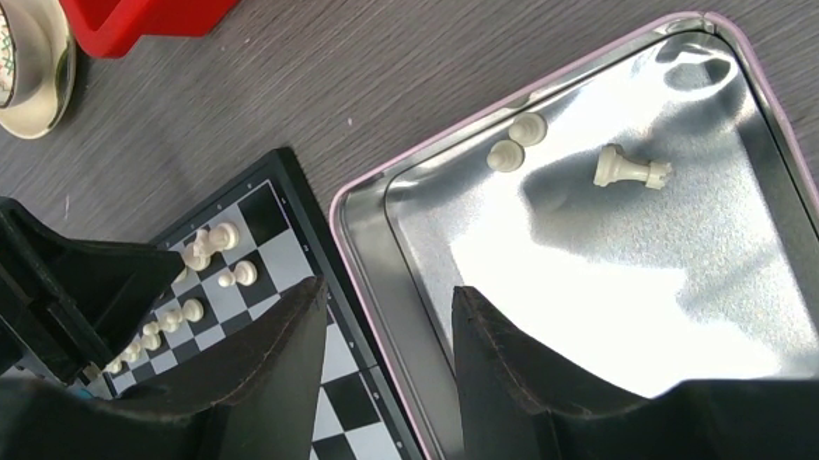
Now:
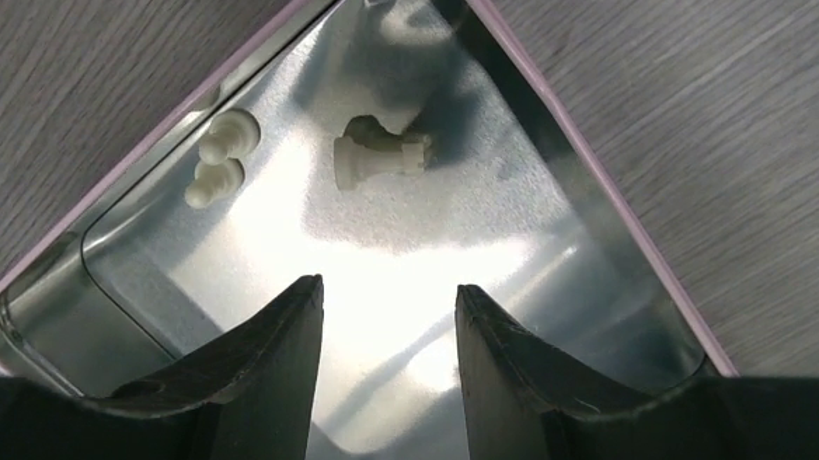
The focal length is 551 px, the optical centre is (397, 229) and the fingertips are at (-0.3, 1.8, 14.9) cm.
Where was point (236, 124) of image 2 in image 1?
[534, 121]
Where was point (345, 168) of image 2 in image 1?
[605, 168]
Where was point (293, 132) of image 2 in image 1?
[570, 138]
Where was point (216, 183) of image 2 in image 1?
[508, 156]
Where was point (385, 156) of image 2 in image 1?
[636, 168]
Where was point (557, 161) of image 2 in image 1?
[775, 204]
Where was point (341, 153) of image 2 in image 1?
[605, 156]
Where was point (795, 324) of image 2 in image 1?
out of view
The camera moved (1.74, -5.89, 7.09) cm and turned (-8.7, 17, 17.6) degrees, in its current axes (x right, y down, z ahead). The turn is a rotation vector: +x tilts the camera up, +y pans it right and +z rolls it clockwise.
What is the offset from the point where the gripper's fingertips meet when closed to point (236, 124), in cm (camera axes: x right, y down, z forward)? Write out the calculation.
In image 1: (534, 121)
Lens distortion: small
Without the rotation = (534, 121) rotated by (8.7, -17, -17.6) degrees = (319, 22)
Shift in y = 22 − 124 = -102 px
Pixels from centre = 22 − 229 = -207 px
Depth = (focal length × move down − pixels from centre × move ahead) / shift = (551 × (-5.89) − (-207) × 7.09) / (-102) = (-3245.39 − (-1467.63)) / (-102) = -1777.76 / (-102) = 17.4 cm
Right of the camera = (x − centre x) × depth / focal length = (236 − 397) × 17.4 / 551 = -5.1 cm
Down from the camera = (y − centre y) × depth / focal length = (124 − 229) × 17.4 / 551 = -3.3 cm
Offset = (right, down, depth) − fingertips = (-5.1, -3.3, 17.4) − (-0.3, 1.8, 14.9) = (-4.8, -5.1, 2.5) cm
Between the fingers? no
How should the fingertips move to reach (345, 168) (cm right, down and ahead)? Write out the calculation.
In image 1: (605, 168)
Lens distortion: small
Without the rotation = (605, 168) rotated by (8.7, -17, -17.6) degrees = (399, 53)
Shift in y = 53 − 168 = -115 px
Pixels from centre = 53 − 229 = -176 px
Depth = (focal length × move down − pixels from centre × move ahead) / shift = (551 × (-5.89) − (-176) × 7.09) / (-115) = (-3245.39 − (-1247.84)) / (-115) = -1997.55 / (-115) = 17.4 cm
Right of the camera = (x − centre x) × depth / focal length = (345 − 397) × 17.4 / 551 = -1.6 cm
Down from the camera = (y − centre y) × depth / focal length = (168 − 229) × 17.4 / 551 = -1.9 cm
Offset = (right, down, depth) − fingertips = (-1.6, -1.9, 17.4) − (-0.3, 1.8, 14.9) = (-1.3, -3.7, 2.5) cm
Between the fingers? no
